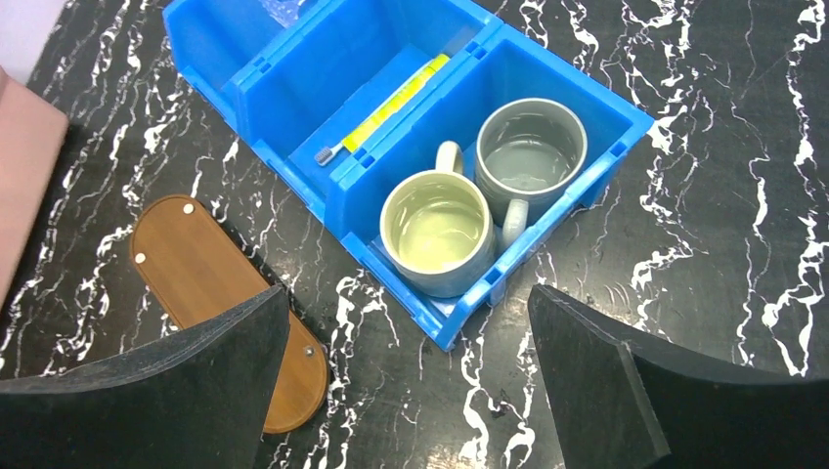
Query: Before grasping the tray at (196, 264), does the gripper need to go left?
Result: Yep
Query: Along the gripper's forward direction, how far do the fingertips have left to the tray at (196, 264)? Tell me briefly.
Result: Estimated 7.6 inches.
